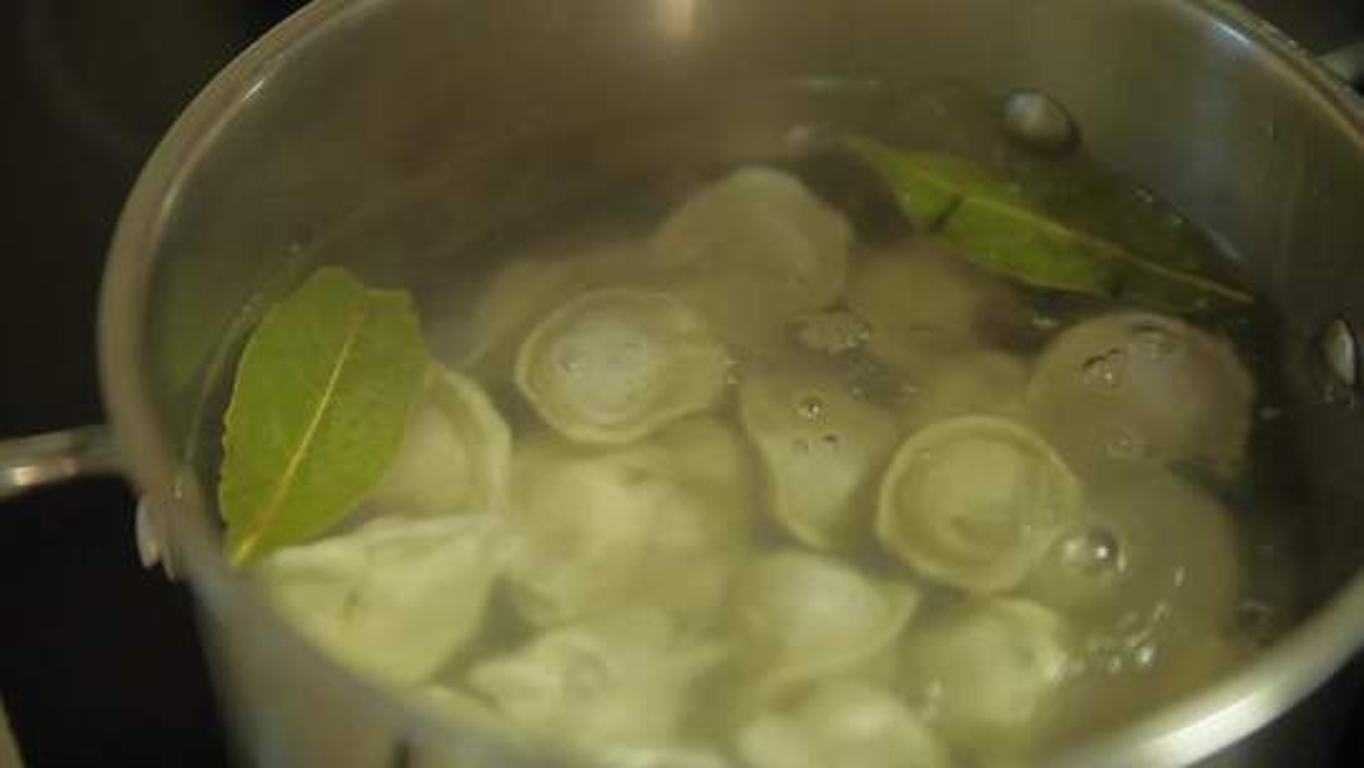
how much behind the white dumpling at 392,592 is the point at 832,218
3.0 inches
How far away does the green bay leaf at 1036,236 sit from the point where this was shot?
19.8 inches
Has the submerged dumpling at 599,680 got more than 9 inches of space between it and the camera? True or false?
true
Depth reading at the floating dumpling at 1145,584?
17.6 inches
